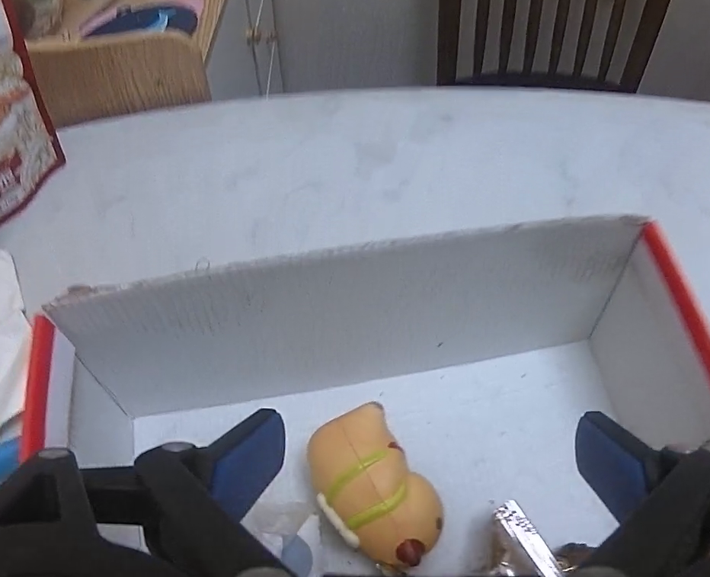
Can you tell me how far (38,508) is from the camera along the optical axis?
79mm

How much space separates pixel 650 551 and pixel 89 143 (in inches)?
19.70

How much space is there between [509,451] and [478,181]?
20.1 cm

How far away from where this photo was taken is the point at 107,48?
1.389ft

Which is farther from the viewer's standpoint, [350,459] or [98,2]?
[98,2]

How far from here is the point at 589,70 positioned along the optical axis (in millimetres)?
1010

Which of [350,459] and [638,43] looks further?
[638,43]

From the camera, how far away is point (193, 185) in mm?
410

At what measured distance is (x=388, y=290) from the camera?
24.9 centimetres

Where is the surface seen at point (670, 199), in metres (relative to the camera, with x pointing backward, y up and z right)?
(-0.383, 0.069, 0.239)

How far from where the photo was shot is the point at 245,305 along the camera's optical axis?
0.797 feet

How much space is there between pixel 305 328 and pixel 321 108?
0.253 meters

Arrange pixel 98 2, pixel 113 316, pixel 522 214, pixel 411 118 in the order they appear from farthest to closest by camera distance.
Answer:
pixel 98 2 > pixel 411 118 > pixel 522 214 > pixel 113 316

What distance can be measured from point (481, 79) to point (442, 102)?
0.640 m

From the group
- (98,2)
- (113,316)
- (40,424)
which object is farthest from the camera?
(98,2)

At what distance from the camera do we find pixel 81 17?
55.0cm

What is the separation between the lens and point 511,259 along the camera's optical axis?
0.801 ft

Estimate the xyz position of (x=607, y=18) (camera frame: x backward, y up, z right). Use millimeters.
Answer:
(-925, 524, 469)

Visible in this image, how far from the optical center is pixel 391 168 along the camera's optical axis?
40.8cm

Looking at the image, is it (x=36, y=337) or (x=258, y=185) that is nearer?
(x=36, y=337)

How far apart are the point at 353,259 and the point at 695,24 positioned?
1230mm

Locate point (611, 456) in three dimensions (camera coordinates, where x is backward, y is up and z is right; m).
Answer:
(-0.111, -0.037, 0.055)

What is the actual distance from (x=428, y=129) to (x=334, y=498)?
30.1 centimetres
